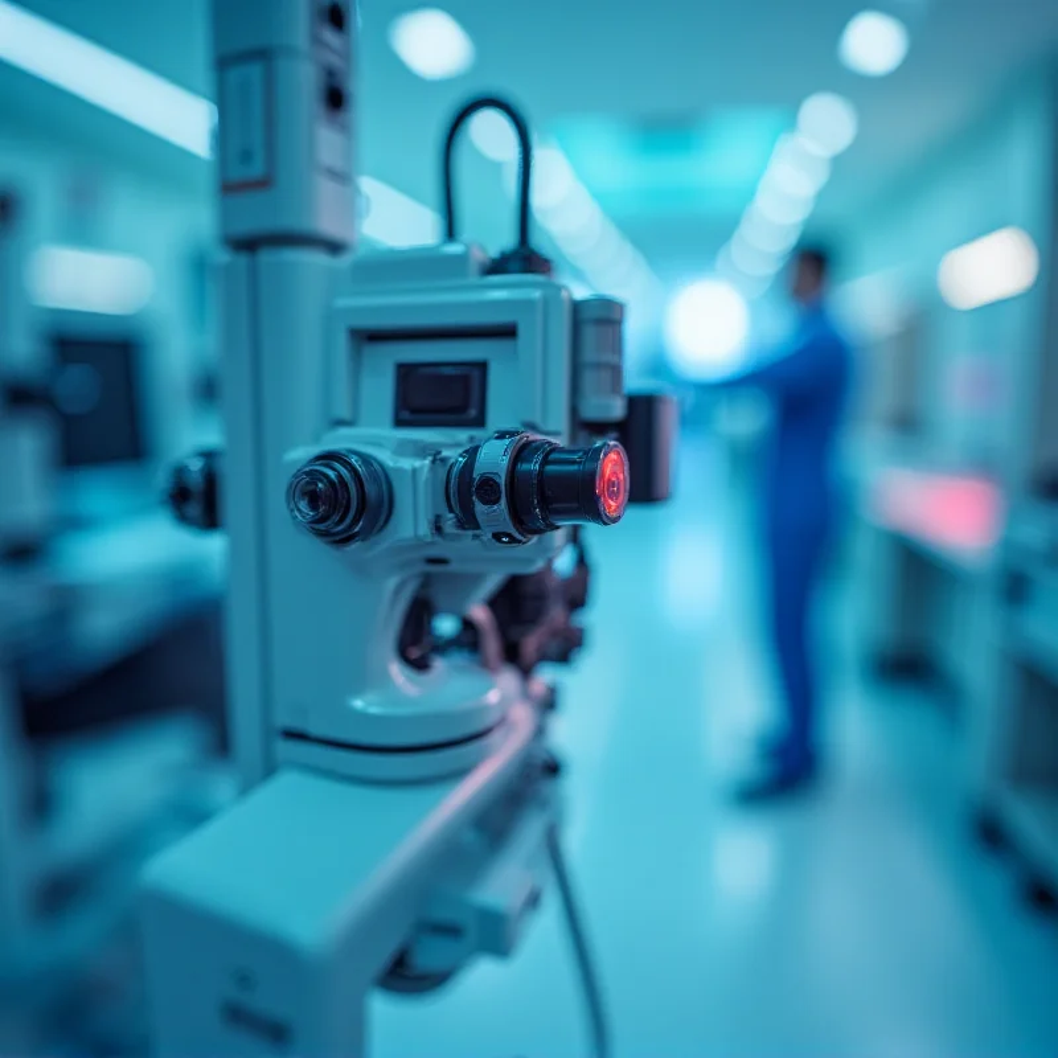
Operator: Depth reading at the bright ceiling lamp near <89, 281>? (Unit: feet)
Robot: About 10.2 feet.
Operator: Work out how far the blurred monitor near <98, 400> is from the camera's viewpoint. (Unit: feet)
Robot: About 8.1 feet.
